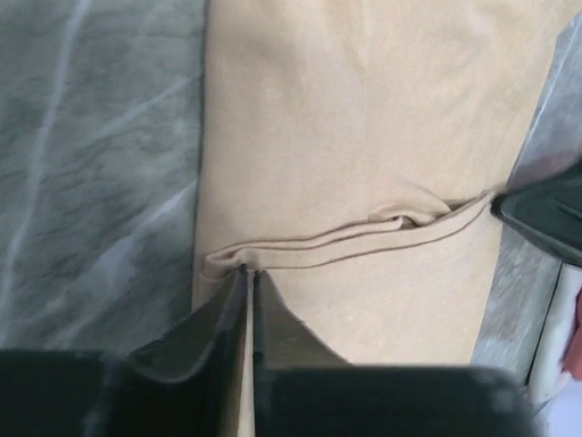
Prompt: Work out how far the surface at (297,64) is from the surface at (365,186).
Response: 6.7cm

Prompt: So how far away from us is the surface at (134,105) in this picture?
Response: 11.7cm

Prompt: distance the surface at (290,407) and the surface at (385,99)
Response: 16.5cm

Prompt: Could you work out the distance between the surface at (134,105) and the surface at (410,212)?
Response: 14.3cm

